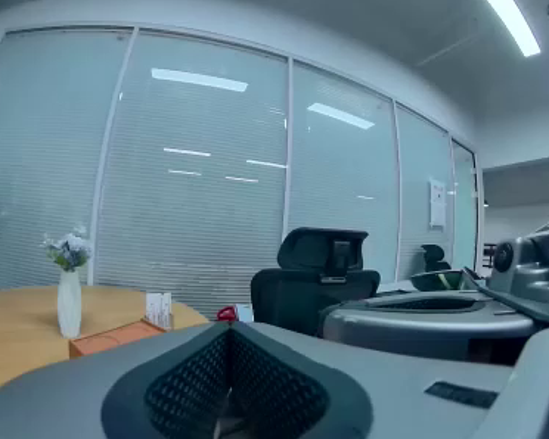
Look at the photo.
> Report the depth value at the spot at pixel (316, 84). (Unit: cm) Round it. Write numbers in words.
one hundred fifty-eight centimetres
> Would you say the spot at pixel (381, 324) sits under 5 centimetres away from the camera?
no
> Compare the box near (112, 339) with the spot at pixel (93, 120): which one is closer to the camera?
the box near (112, 339)
> Farther one, the vase or the spot at pixel (427, 130)?
the spot at pixel (427, 130)
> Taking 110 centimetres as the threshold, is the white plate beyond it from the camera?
white plate not visible
